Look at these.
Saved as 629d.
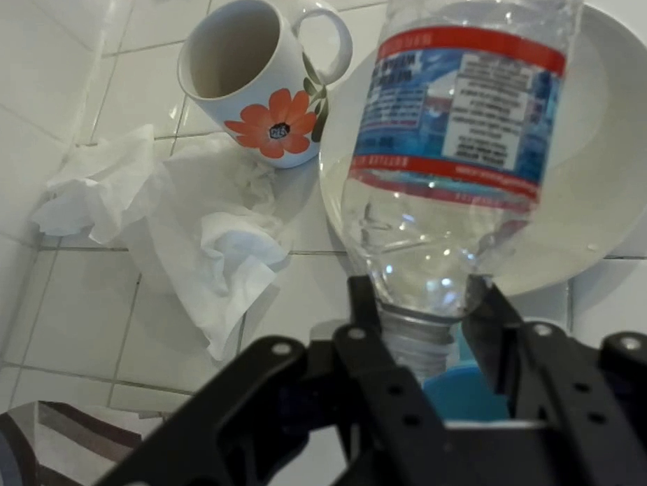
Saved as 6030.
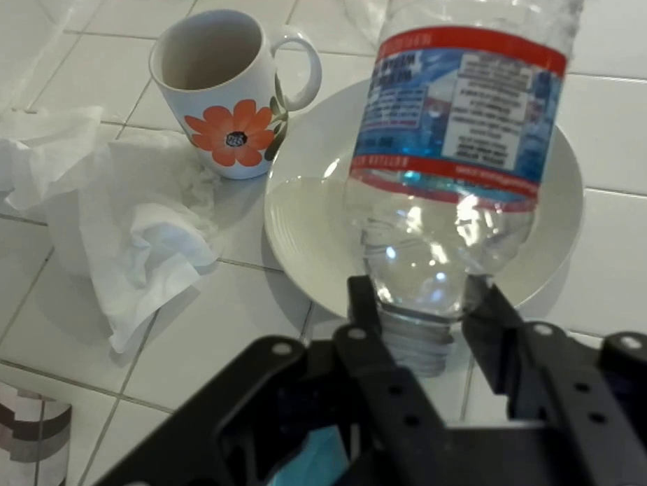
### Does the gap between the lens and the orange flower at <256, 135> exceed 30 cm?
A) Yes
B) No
A

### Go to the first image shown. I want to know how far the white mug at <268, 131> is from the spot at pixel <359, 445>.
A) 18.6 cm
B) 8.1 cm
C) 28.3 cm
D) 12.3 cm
C

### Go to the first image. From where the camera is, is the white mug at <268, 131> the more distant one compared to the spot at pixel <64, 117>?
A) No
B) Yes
A

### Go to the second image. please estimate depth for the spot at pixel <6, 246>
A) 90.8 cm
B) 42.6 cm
B

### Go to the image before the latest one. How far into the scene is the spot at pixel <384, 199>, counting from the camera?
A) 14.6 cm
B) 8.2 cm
A

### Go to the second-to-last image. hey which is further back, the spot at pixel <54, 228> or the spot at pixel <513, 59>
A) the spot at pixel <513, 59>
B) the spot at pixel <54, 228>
B

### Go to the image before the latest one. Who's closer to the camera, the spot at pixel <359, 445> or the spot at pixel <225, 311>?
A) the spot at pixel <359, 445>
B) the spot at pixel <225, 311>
A

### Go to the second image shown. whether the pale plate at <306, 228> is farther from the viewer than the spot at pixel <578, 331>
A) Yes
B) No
A

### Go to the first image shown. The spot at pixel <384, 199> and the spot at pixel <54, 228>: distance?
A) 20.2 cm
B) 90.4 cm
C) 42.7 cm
C

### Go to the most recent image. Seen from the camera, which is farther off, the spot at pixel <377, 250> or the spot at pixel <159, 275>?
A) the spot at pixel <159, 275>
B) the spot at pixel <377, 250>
A

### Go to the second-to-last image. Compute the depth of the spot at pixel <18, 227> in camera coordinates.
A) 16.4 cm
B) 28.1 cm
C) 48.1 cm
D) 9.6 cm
C

